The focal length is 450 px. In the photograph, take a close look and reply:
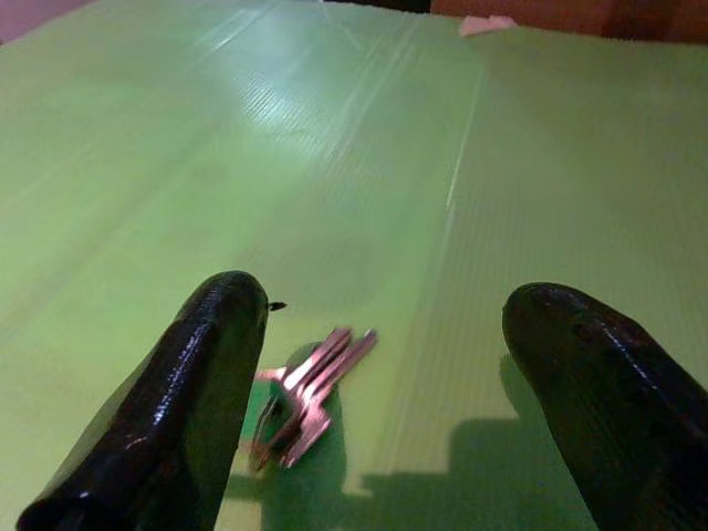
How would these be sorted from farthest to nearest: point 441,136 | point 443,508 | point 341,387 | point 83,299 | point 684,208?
point 441,136 → point 684,208 → point 83,299 → point 341,387 → point 443,508

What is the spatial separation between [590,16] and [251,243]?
36.0 cm

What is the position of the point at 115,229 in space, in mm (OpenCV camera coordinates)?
(-102, -14, 190)

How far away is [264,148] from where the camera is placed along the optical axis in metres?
0.23

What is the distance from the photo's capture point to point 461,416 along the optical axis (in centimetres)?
13.1

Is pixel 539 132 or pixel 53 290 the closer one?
pixel 53 290

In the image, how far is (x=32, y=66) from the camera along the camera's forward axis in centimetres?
30.9

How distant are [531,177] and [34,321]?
215 mm

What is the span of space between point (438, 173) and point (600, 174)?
3.10 inches

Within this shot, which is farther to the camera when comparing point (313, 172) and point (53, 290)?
point (313, 172)

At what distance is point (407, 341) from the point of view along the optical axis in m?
0.15

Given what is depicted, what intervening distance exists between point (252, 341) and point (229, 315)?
14 millimetres

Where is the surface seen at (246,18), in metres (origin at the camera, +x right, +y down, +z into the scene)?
(-0.091, -0.207, 0.375)

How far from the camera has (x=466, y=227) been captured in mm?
190

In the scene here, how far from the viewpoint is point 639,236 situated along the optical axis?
18.6cm

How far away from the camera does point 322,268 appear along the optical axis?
17.3 centimetres

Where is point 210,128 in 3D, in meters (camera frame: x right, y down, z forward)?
(-0.080, -0.075, 0.248)

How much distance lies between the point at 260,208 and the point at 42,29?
31.4 cm

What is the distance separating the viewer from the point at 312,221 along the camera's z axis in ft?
0.63

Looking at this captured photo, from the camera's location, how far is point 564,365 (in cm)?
8.1

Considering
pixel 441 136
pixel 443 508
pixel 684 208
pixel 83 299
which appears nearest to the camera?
pixel 443 508

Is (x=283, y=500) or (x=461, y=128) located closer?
(x=283, y=500)
